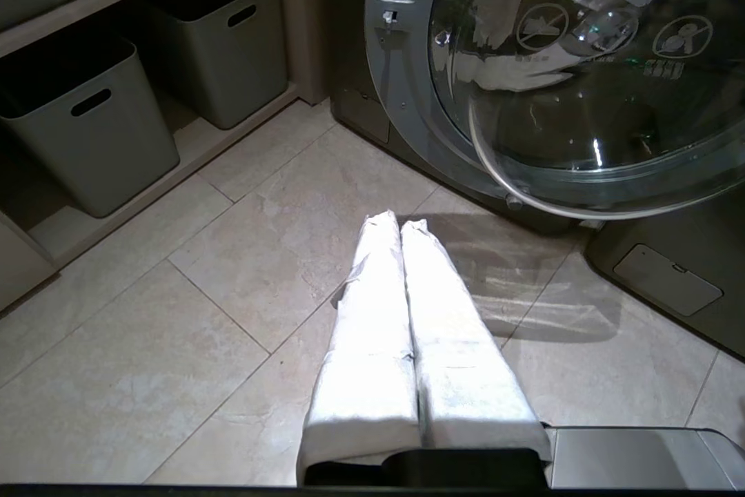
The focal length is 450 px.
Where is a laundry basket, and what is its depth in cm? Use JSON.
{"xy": [43, 80], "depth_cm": 101.1}
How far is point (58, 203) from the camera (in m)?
1.04
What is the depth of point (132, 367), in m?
0.88
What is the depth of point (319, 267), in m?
1.00
